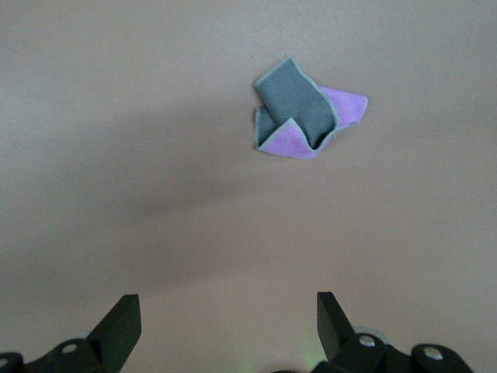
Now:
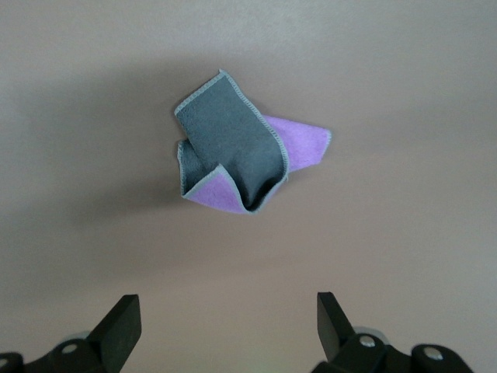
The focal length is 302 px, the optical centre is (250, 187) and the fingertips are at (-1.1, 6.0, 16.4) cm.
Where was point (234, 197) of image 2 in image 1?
[301, 140]
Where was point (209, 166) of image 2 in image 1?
[281, 121]
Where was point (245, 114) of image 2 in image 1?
[305, 85]
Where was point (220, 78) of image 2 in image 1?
[287, 59]
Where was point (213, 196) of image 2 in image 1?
[283, 143]
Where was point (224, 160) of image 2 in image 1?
[292, 116]
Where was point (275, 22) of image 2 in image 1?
[326, 20]
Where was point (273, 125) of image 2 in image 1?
[325, 93]
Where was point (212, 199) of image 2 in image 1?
[282, 146]
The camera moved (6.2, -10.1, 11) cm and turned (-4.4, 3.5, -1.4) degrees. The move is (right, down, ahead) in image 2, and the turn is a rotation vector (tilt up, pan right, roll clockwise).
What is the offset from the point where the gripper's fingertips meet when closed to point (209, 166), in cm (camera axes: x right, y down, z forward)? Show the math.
Same point in image 1: (281, 121)
Lens distortion: small
Without the rotation = (281, 121) rotated by (4.4, -3.5, 1.4) degrees = (265, 97)
Parallax in y = 97 - 166 = -69 px
Pixels from centre = 97 - 187 = -90 px
Depth = (focal length * move down - pixels from centre * move ahead) / parallax = (302 * (-10.1) - (-90) * 11) / (-69) = (-3050.2 - (-990)) / (-69) = -2060.2 / (-69) = 29.9 cm
Right of the camera = (x - centre x) * depth / focal length = (209 - 250) * 29.9 / 302 = -4.1 cm
Down from the camera = (y - centre y) * depth / focal length = (166 - 187) * 29.9 / 302 = -2.1 cm
Offset = (right, down, depth) - fingertips = (-4.1, -2.1, 29.9) - (-1.1, 6.0, 16.4) = (-3.0, -8.1, 13.5) cm
Would closing now pinch that exact spot? no
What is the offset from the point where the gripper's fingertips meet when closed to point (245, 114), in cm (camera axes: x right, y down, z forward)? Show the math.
Same point in image 1: (305, 85)
Lens distortion: small
Without the rotation = (305, 85) rotated by (4.4, -3.5, 1.4) degrees = (290, 61)
Parallax in y = 61 - 114 = -53 px
Pixels from centre = 61 - 187 = -126 px
Depth = (focal length * move down - pixels from centre * move ahead) / parallax = (302 * (-10.1) - (-126) * 11) / (-53) = (-3050.2 - (-1386)) / (-53) = -1664.2 / (-53) = 31.4 cm
Right of the camera = (x - centre x) * depth / focal length = (245 - 250) * 31.4 / 302 = -0.5 cm
Down from the camera = (y - centre y) * depth / focal length = (114 - 187) * 31.4 / 302 = -7.6 cm
Offset = (right, down, depth) - fingertips = (-0.5, -7.6, 31.4) - (-1.1, 6.0, 16.4) = (0.6, -13.6, 15.0) cm
Would closing now pinch that exact spot? no
